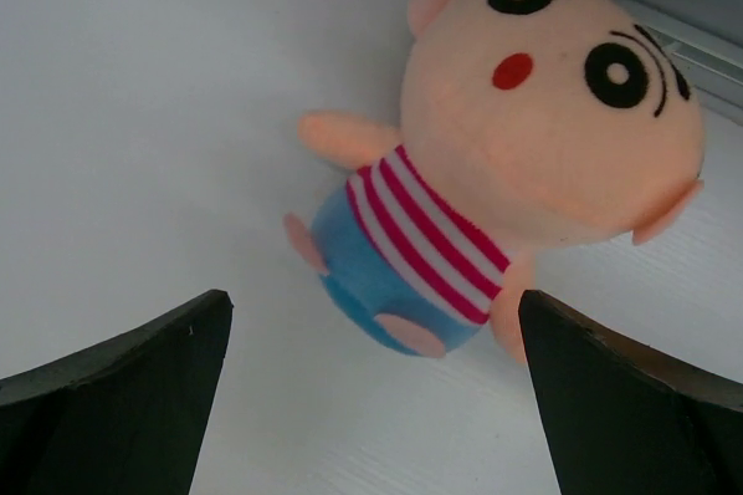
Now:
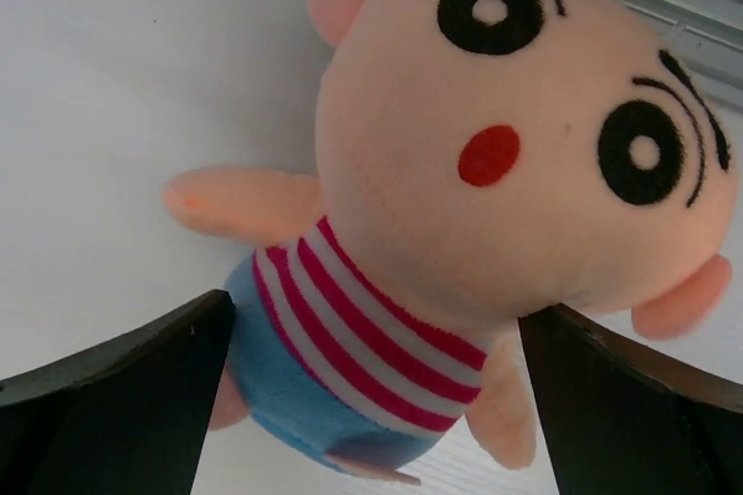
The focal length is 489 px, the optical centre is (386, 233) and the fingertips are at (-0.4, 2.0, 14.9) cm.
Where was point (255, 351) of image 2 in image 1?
[339, 232]
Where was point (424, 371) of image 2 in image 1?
[456, 254]
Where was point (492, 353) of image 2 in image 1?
[515, 263]
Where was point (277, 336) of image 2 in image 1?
[356, 220]
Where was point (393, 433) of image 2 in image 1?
[429, 303]
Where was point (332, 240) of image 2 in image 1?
[404, 157]
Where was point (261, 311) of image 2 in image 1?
[347, 206]
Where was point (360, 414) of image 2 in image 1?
[407, 283]
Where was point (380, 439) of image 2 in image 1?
[419, 306]
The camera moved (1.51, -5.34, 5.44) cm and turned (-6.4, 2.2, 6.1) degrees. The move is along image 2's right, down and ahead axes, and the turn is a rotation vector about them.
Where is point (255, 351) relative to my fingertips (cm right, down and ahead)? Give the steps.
Match in image 1: (339, 232)
Lens distortion: small
Without the rotation = (339, 232) rotated by (6.4, -2.2, -6.1) degrees = (317, 183)
Parallax in y = 183 - 351 = -168 px
Pixels from centre = 183 - 233 = -50 px
Depth = (focal length * move down - pixels from centre * move ahead) / parallax = (489 * (-5.34) - (-50) * 5.44) / (-168) = (-2611.26 - (-272)) / (-168) = -2339.26 / (-168) = 13.9 cm
Right of the camera = (x - centre x) * depth / focal length = (255 - 386) * 13.9 / 489 = -3.7 cm
Down from the camera = (y - centre y) * depth / focal length = (351 - 233) * 13.9 / 489 = 3.4 cm
Offset = (right, down, depth) - fingertips = (-3.7, 3.4, 13.9) - (-0.4, 2.0, 14.9) = (-3.3, 1.4, -1.0) cm
Is that point where the fingertips would close? maybe
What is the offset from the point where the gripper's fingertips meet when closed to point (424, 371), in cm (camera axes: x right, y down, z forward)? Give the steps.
Match in image 1: (456, 254)
Lens distortion: small
Without the rotation = (456, 254) rotated by (6.4, -2.2, -6.1) degrees = (436, 193)
Parallax in y = 193 - 371 = -178 px
Pixels from centre = 193 - 233 = -40 px
Depth = (focal length * move down - pixels from centre * move ahead) / parallax = (489 * (-5.34) - (-40) * 5.44) / (-178) = (-2611.26 - (-217.6)) / (-178) = -2393.66 / (-178) = 13.4 cm
Right of the camera = (x - centre x) * depth / focal length = (424 - 386) * 13.4 / 489 = 1.0 cm
Down from the camera = (y - centre y) * depth / focal length = (371 - 233) * 13.4 / 489 = 3.8 cm
Offset = (right, down, depth) - fingertips = (1.0, 3.8, 13.4) - (-0.4, 2.0, 14.9) = (1.4, 1.8, -1.5) cm
Is that point where the fingertips would close? yes
